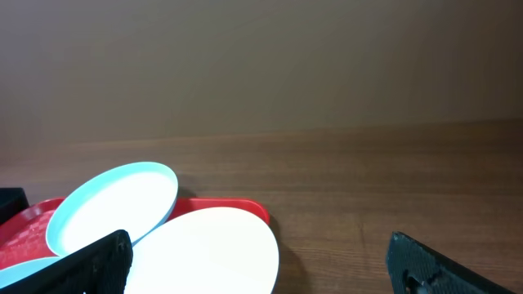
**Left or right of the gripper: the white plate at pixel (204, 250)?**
left

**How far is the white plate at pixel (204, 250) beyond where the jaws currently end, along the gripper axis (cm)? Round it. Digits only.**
16

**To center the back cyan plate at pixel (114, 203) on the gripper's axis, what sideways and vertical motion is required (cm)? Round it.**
23 to the left, 19 down

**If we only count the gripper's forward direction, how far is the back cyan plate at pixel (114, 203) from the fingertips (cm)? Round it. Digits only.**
27

